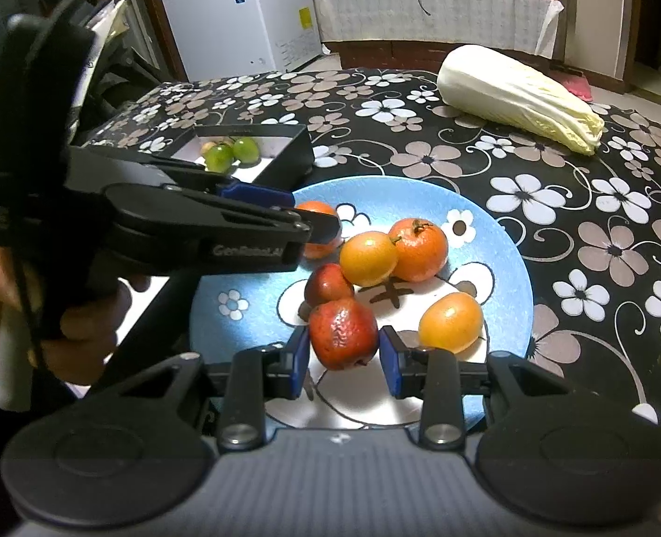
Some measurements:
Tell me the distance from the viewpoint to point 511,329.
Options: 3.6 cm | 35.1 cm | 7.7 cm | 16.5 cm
16.5 cm

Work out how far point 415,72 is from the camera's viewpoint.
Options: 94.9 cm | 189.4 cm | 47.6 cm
47.6 cm

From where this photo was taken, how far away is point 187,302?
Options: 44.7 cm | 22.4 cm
22.4 cm

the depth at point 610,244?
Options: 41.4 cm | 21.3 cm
21.3 cm

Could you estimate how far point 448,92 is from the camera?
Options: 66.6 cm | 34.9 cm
34.9 cm

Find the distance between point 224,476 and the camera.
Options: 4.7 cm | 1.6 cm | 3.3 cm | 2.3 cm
4.7 cm

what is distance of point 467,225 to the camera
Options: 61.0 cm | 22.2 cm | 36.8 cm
22.2 cm

